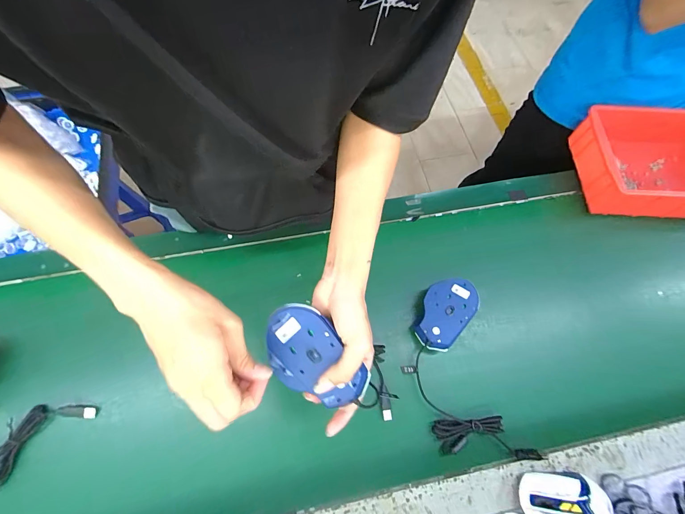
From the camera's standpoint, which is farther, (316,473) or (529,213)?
(529,213)

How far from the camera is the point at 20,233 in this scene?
73.1cm

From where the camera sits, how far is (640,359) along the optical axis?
50.5 centimetres

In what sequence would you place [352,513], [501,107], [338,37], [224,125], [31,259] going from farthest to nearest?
[501,107] > [31,259] > [352,513] > [224,125] > [338,37]

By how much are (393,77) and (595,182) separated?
0.519 metres

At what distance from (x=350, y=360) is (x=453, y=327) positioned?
22.9 cm

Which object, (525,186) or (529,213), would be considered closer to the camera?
(525,186)

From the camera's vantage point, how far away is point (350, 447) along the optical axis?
514 mm

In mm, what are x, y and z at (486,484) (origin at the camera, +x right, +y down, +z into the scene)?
(194, 309, 419)

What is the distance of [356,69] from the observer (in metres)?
0.247

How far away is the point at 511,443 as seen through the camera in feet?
1.408

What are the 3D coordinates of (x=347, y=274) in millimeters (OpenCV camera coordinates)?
(5, 19, 333)

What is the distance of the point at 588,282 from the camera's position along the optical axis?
61.8cm

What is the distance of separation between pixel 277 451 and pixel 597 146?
2.542ft

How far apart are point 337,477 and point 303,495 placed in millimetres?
58

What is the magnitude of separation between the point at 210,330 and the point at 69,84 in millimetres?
201

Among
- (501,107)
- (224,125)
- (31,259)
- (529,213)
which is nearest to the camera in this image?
(224,125)

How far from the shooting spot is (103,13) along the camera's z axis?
16.1cm

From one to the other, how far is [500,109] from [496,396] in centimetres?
174.2

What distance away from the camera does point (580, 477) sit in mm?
408

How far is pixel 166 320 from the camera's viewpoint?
255mm

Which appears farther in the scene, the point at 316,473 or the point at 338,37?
the point at 316,473

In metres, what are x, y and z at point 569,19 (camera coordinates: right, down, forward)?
(1.510, -1.580, 2.055)
